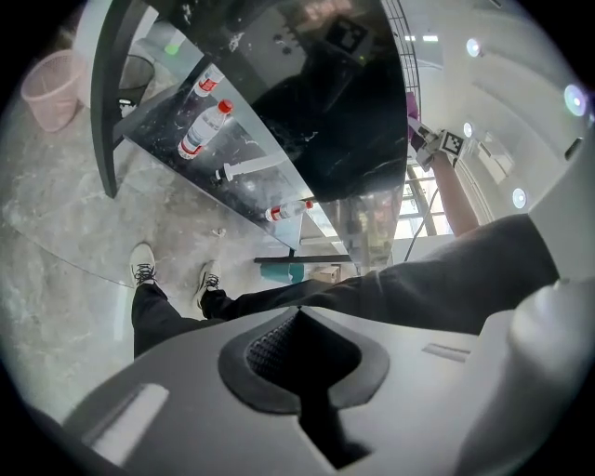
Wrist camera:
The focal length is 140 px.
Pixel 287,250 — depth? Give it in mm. 1362 mm
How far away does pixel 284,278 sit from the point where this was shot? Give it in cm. 92.8 cm
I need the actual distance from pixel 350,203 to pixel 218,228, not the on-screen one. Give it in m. 0.780 m
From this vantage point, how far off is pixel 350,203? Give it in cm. 23.0 cm
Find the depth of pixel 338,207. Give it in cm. 24.6 cm
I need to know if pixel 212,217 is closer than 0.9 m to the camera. yes
